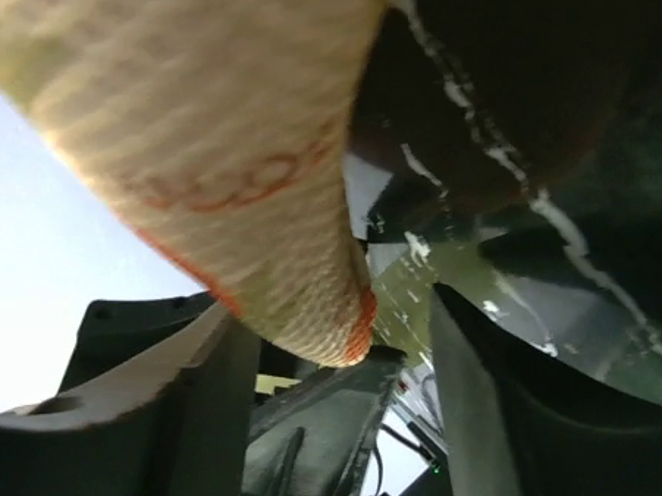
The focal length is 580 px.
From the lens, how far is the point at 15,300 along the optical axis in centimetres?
76.2

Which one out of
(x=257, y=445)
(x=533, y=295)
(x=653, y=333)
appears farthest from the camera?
(x=257, y=445)

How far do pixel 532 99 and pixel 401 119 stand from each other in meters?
0.043

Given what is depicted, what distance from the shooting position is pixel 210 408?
9.4 cm

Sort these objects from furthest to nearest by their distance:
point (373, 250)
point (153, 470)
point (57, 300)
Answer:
point (57, 300) → point (373, 250) → point (153, 470)

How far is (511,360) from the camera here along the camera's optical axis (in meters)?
0.092

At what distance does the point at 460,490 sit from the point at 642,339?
4.3 centimetres

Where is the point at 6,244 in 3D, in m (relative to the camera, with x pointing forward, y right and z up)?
(0.749, -0.417, 0.005)

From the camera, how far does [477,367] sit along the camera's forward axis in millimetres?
91

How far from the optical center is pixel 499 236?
0.371 ft

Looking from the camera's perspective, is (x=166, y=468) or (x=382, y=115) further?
(x=382, y=115)

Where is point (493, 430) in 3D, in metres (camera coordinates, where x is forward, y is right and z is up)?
(0.081, 0.023, -0.026)

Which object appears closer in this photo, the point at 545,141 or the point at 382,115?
the point at 545,141

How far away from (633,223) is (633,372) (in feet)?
0.140

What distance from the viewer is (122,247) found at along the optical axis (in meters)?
0.787

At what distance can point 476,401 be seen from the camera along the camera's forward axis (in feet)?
0.300

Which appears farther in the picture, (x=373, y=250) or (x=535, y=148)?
(x=373, y=250)

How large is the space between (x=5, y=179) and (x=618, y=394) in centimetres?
80.9

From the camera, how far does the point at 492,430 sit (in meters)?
0.082

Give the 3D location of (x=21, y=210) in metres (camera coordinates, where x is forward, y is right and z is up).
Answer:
(0.748, -0.399, 0.049)

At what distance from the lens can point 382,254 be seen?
0.212m

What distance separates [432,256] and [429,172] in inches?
1.76

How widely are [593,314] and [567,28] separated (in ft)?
0.195
